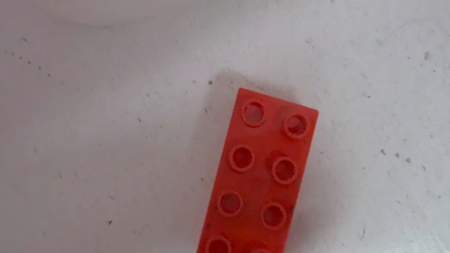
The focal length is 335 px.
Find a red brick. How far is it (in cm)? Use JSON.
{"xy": [255, 187], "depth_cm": 12.5}
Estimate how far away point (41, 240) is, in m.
0.143
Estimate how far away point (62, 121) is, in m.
0.144
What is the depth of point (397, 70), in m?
0.145
